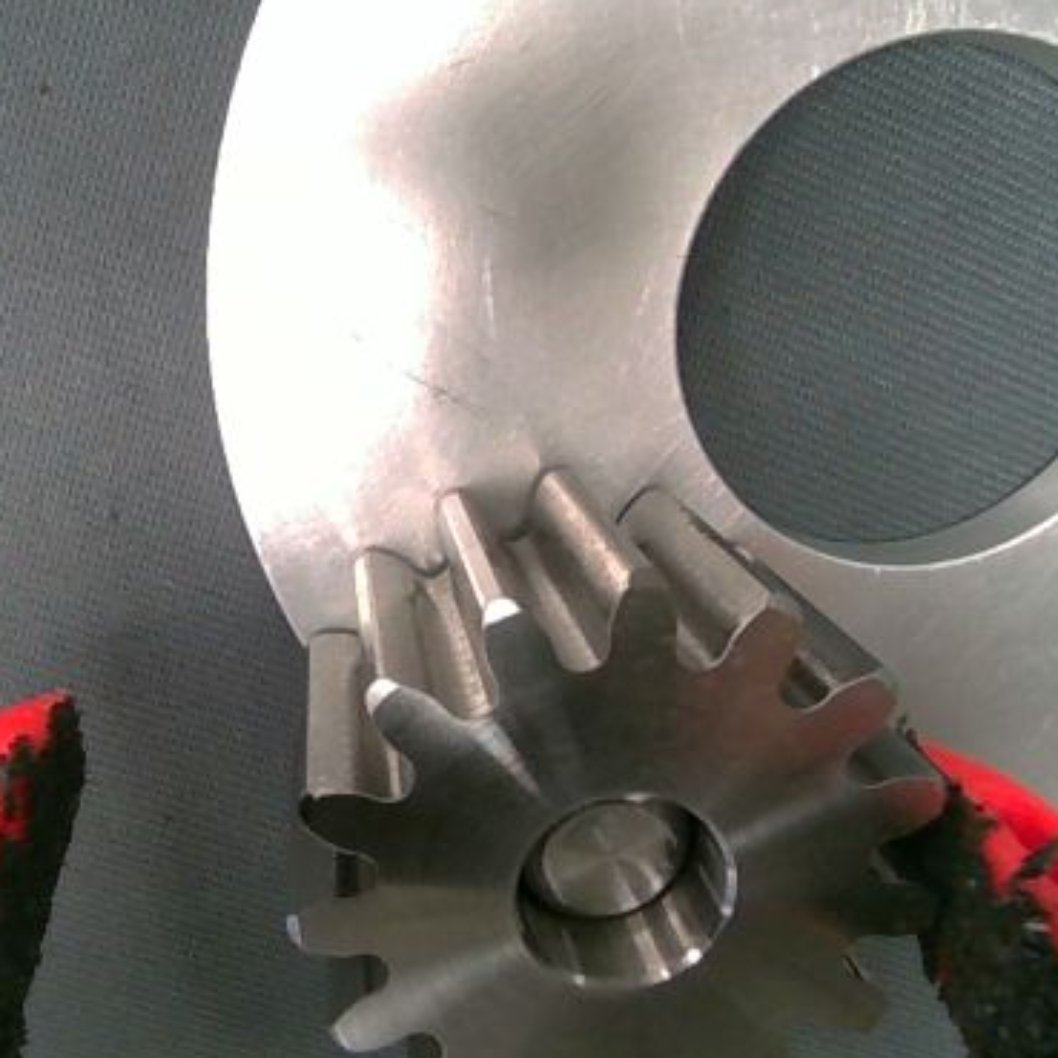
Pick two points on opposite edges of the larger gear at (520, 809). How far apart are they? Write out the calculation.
True size ~ 4.5 cm
Endpoints: (307, 796), (905, 833)
Apparent size = sqrt((905 - 307)**2 + (833 - 796)**2) = 599 px
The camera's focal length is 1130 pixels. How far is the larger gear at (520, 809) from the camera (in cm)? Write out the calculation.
Depth = focal length * true size / apparent size = 1130 * 4.5 / 599 = 8.5 cm
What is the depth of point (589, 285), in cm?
10.4
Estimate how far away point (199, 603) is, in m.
0.118
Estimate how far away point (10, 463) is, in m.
0.113
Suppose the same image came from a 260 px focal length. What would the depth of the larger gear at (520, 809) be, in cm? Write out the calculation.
Depth = focal length * true size / apparent size = 260 * 4.5 / 599 = 2.0 cm
